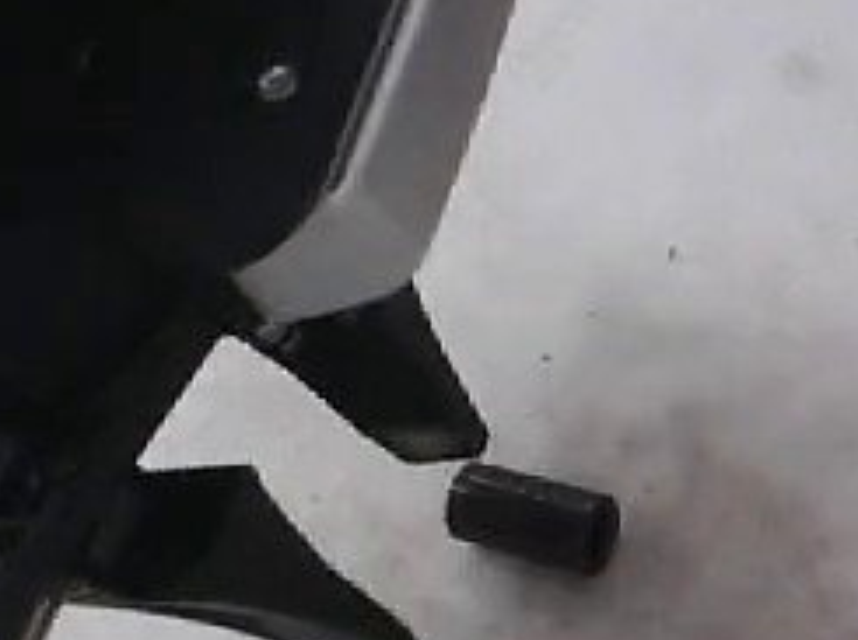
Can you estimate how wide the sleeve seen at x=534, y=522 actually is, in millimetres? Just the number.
19

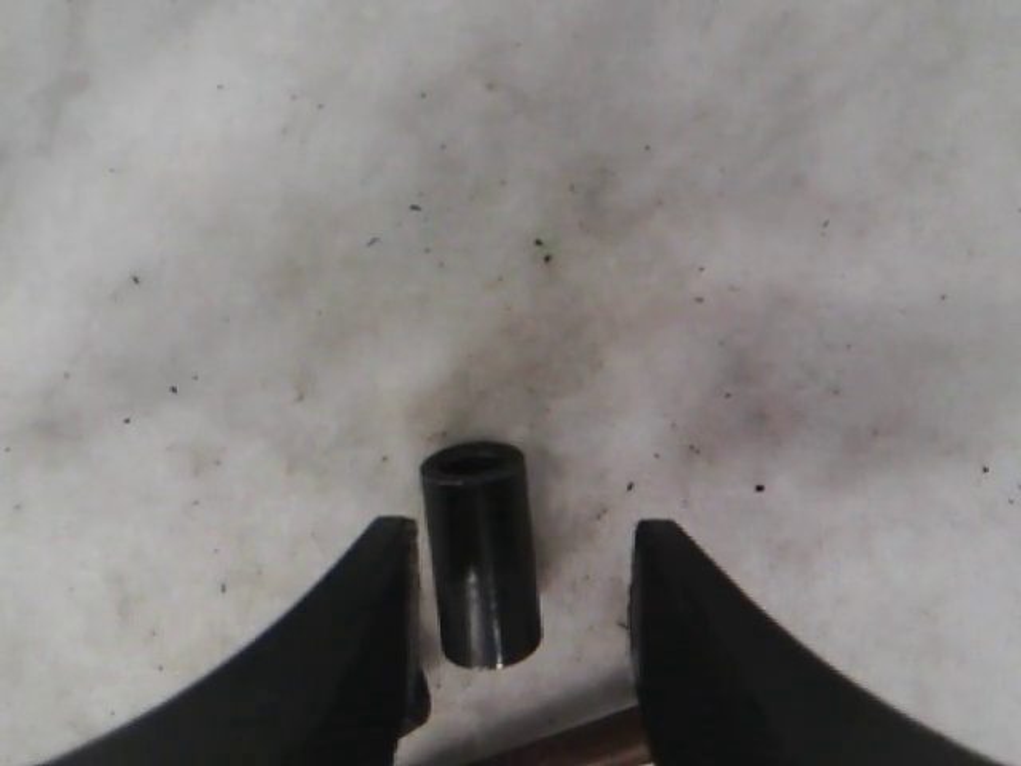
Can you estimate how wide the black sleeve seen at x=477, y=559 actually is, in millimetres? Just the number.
18

